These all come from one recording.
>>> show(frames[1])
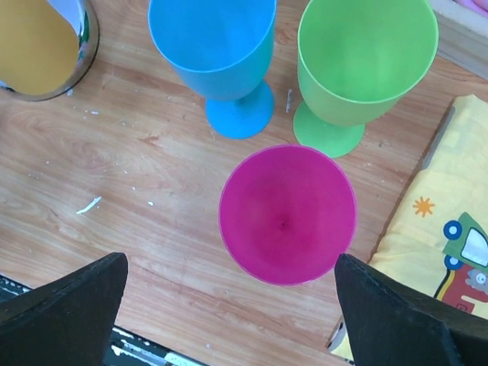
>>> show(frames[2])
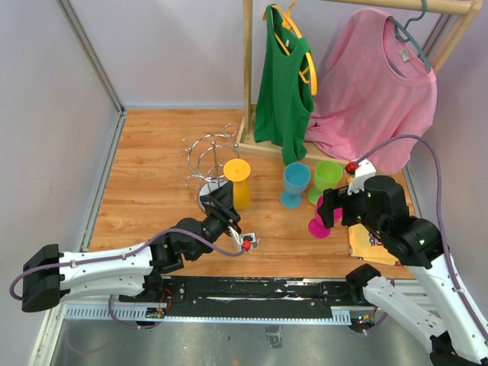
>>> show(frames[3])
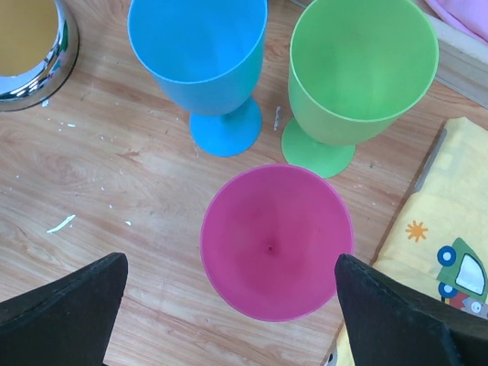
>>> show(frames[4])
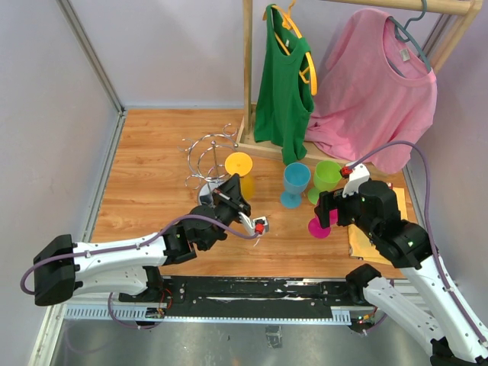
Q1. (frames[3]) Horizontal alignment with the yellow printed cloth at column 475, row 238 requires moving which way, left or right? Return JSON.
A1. {"estimate": "right"}

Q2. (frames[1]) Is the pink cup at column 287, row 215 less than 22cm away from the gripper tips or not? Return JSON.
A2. {"estimate": true}

